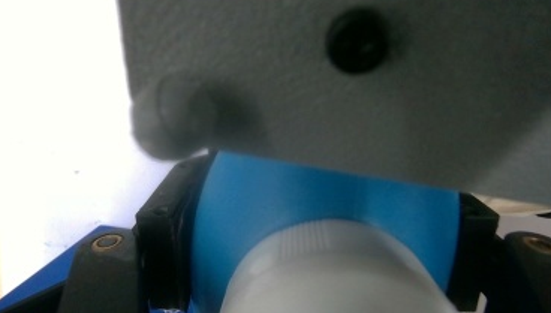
Input: Camera-to-point at (47,30) range? Use cm.
Output: 30.6
Input: Camera-to-white cap at (340,285) range? Use cm.
Output: 4.9
Input: Camera-to-point at (165,259) range? Use cm.
Output: 7.4
Input: Camera-to-point at (123,177) range? Use cm.
Output: 34.3
Input: Camera-to-point at (313,219) range? Use cm.
Output: 6.7
Input: Camera-to-point at (151,261) range? Use cm.
Output: 7.4
Input: For this image, is the point at (408,279) less than 2 cm away from the camera?
Output: No
Input: Give the depth of the point at (9,223) relative to the camera. Use cm.
Output: 36.2
